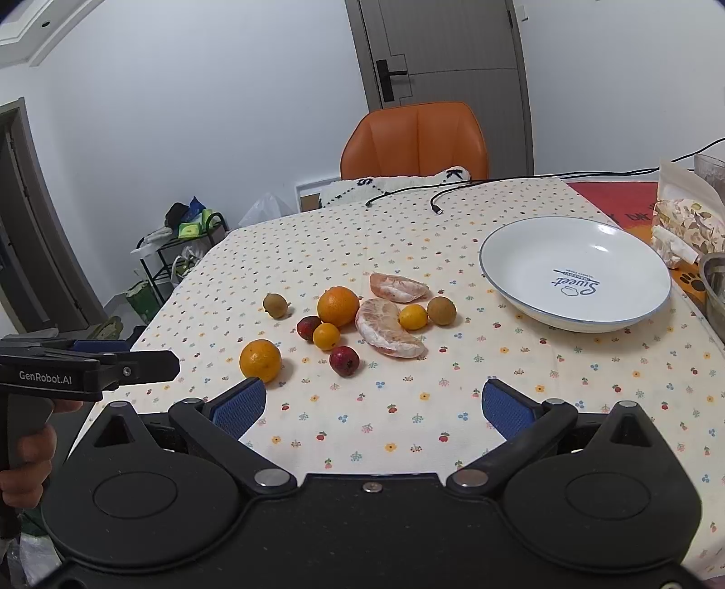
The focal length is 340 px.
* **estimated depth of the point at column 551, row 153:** 142.8 cm
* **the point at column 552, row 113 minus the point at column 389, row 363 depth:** 99.6 cm
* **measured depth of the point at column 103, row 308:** 224.0 cm
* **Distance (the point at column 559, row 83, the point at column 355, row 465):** 162.8 cm
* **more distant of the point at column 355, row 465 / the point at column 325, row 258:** the point at column 325, row 258
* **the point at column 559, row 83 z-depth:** 110.5 cm
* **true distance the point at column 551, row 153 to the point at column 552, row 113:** 22.1 cm
